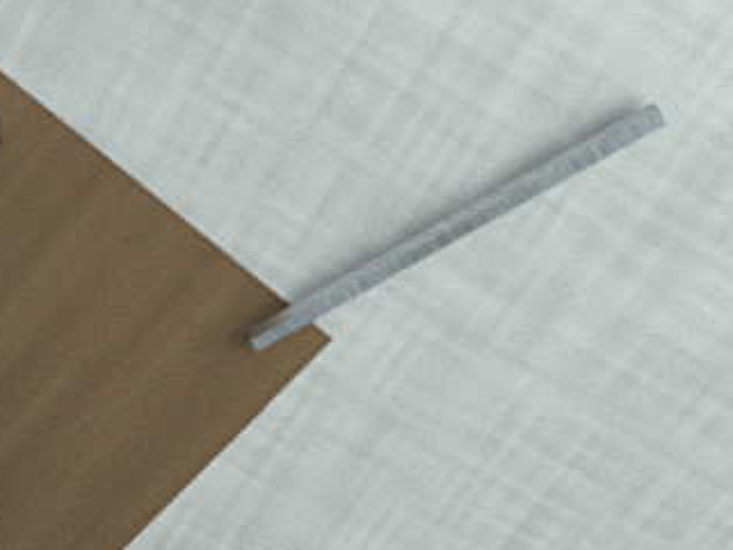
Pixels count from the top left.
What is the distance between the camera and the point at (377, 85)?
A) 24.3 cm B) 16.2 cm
B
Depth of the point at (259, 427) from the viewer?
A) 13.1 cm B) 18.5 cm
B
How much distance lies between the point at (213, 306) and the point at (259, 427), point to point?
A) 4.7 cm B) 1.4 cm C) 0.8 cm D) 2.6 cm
D
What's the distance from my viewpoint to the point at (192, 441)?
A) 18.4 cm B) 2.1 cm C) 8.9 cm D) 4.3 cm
A
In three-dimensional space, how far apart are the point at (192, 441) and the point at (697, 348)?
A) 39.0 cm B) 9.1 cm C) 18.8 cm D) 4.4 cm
B
